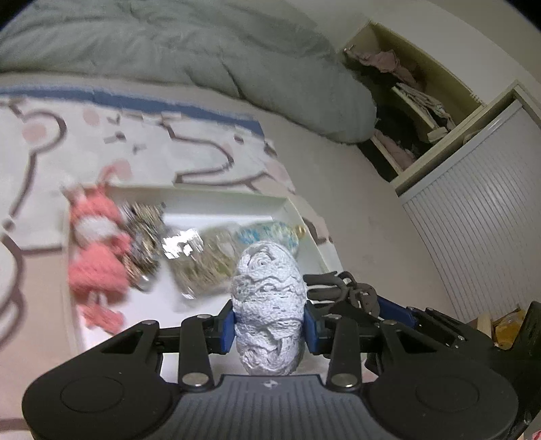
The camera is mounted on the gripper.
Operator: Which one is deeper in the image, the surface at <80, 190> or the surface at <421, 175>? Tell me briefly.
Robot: Farther: the surface at <421, 175>
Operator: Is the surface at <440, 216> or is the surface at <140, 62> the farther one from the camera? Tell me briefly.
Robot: The surface at <440, 216>, it's more distant.
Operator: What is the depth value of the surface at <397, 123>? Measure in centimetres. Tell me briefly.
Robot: Its depth is about 109.4 cm.
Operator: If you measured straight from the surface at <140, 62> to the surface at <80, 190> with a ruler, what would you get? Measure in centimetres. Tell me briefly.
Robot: 45.1 cm
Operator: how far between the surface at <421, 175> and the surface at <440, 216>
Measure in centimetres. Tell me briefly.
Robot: Around 19.3 cm.
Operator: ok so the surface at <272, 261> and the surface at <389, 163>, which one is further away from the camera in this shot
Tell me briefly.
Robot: The surface at <389, 163> is the more distant one.
